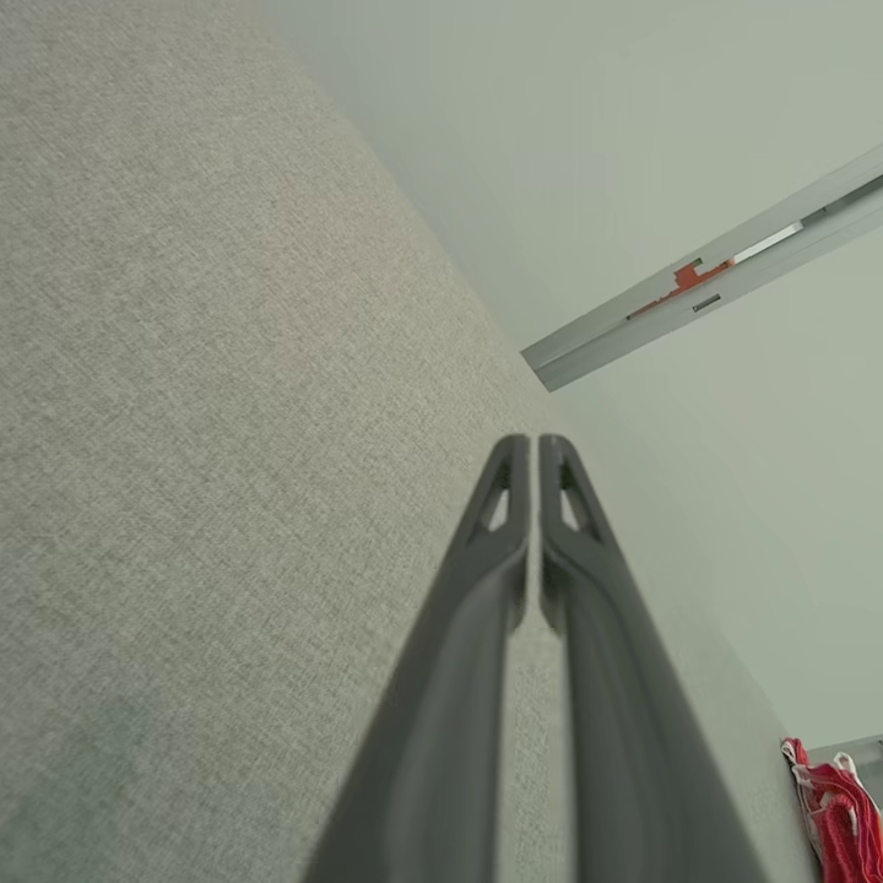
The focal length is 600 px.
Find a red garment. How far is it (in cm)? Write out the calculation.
Position in the image: (844, 817)
Edge pixels: (809, 821), (872, 801)
Span in the image = sqrt((872 - 809)**2 + (821 - 801)**2) = 66 px
Actual span ~ 5.8 cm
Distance from the camera = focal length * actual span / span in the image = 600 * 5.8 / 66 = 52.7 cm
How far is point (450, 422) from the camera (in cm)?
31.5
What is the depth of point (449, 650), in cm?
6.2
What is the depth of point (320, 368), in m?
0.252
